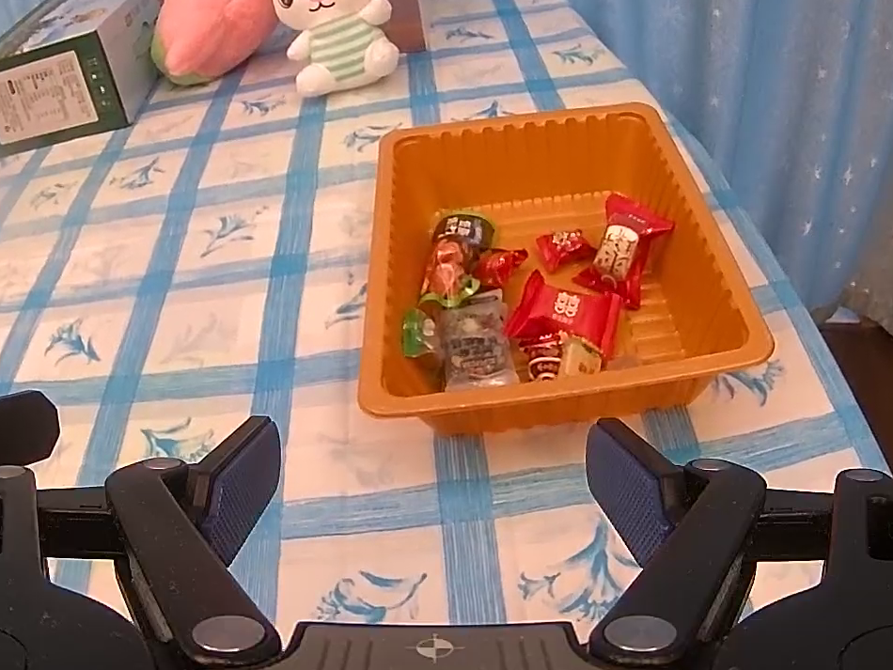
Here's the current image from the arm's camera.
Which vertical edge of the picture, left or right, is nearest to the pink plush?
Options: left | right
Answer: left
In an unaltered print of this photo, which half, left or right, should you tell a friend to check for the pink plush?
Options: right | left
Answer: left
